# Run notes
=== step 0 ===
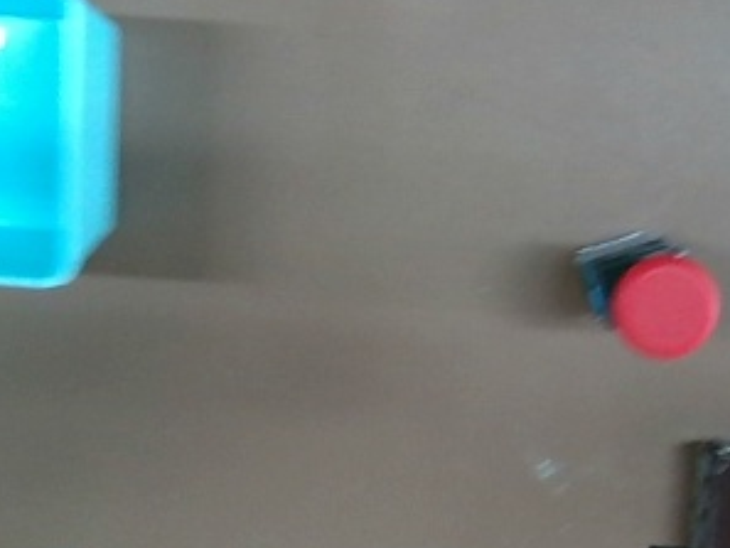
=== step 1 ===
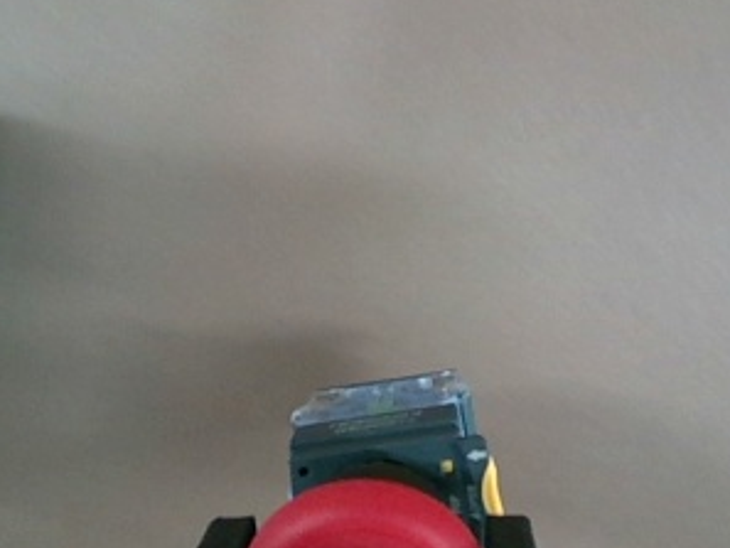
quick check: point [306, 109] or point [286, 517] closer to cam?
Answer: Point [286, 517]
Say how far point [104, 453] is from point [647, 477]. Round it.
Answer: 6 in
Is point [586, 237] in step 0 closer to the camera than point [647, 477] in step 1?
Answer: No
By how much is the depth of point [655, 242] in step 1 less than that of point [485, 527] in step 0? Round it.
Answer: 7 in
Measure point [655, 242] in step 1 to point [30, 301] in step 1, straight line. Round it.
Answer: 7 in
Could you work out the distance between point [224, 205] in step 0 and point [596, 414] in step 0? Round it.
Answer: 7 in
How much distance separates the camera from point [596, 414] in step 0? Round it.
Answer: 17 in
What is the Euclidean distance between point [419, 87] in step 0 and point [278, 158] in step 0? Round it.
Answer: 3 in
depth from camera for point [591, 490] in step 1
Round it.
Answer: 11 in
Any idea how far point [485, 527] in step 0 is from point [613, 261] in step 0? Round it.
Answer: 5 in
